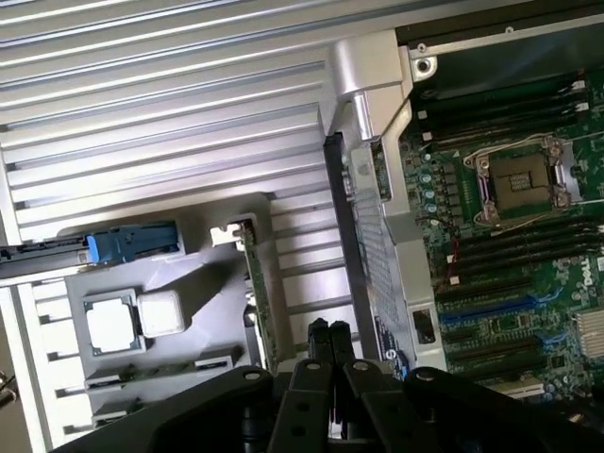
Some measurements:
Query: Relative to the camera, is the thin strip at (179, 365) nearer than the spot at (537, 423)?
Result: No
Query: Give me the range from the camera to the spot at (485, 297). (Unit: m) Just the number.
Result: 0.362
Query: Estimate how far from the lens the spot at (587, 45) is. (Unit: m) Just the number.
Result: 0.275
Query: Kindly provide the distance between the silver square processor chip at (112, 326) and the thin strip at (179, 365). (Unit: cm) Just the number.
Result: 7.5
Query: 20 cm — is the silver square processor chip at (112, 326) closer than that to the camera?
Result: No
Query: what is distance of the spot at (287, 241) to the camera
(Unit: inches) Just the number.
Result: 14.9
